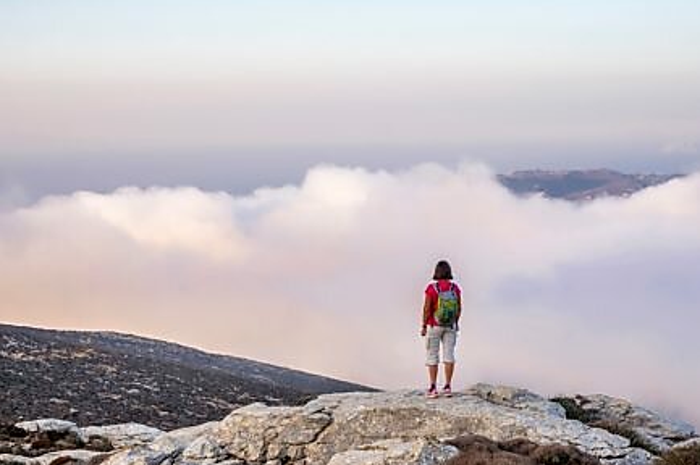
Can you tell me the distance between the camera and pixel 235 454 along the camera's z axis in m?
20.1

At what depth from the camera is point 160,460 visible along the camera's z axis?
19503mm

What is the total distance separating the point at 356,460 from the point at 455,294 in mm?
4507

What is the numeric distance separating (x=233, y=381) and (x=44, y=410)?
22112 mm

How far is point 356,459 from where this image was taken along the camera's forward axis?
17.8 metres

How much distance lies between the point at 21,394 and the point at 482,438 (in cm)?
3020

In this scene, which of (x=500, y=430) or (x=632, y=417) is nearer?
(x=500, y=430)

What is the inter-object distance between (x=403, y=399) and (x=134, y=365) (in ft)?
129

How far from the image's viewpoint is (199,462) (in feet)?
64.0

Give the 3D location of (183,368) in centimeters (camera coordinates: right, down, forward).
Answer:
(-1023, 840, 6121)

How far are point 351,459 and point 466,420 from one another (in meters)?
3.43

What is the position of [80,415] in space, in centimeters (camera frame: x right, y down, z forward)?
(-1081, 735, 3971)

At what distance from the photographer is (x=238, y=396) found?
5546 cm

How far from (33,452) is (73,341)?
48.6 m

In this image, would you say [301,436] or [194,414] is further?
[194,414]

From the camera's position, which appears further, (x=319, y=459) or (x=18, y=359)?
(x=18, y=359)

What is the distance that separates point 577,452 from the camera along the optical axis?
17675mm

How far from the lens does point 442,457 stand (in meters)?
17.2

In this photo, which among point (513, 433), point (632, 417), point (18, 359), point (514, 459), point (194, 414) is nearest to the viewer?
point (514, 459)

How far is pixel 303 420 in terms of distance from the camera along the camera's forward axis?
20.8m

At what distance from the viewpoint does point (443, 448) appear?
17.6 metres

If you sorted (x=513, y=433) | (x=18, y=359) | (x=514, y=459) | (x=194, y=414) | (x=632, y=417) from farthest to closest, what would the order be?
1. (x=18, y=359)
2. (x=194, y=414)
3. (x=632, y=417)
4. (x=513, y=433)
5. (x=514, y=459)

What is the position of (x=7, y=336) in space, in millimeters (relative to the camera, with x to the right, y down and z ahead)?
(-20808, 6341, 59998)
